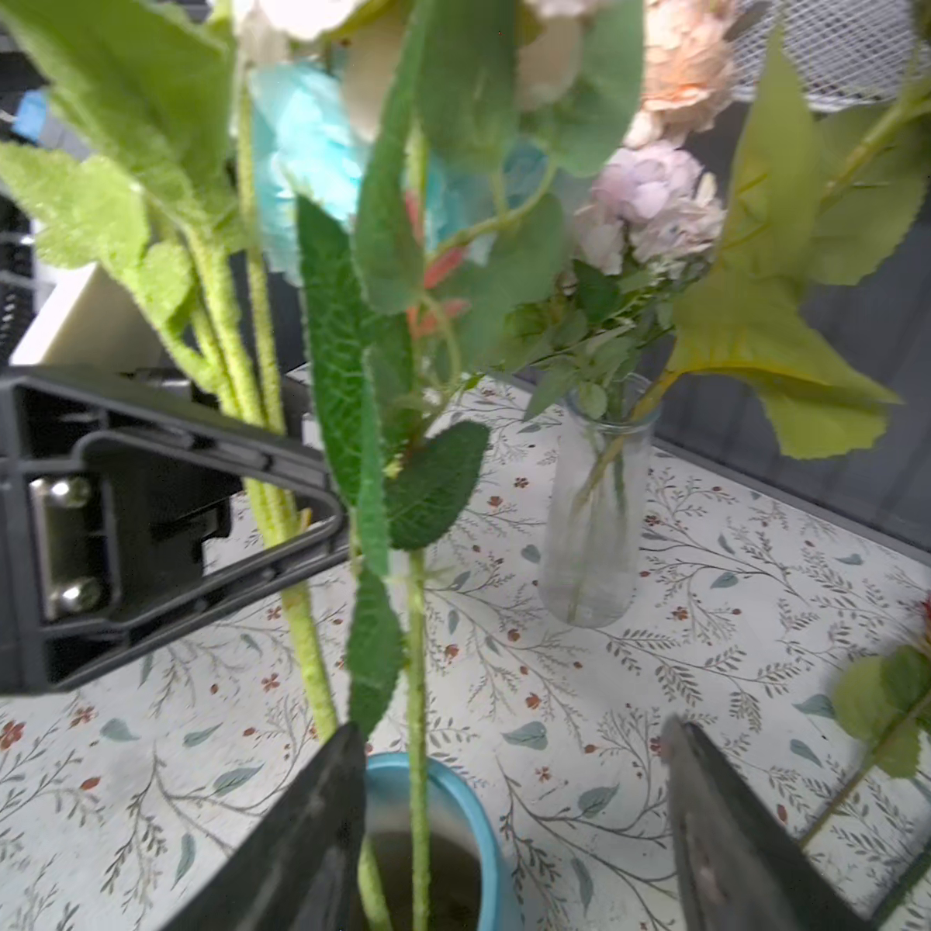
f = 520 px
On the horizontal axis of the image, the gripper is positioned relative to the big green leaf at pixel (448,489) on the right.
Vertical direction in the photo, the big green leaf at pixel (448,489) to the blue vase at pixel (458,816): down.
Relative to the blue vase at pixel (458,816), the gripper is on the right.
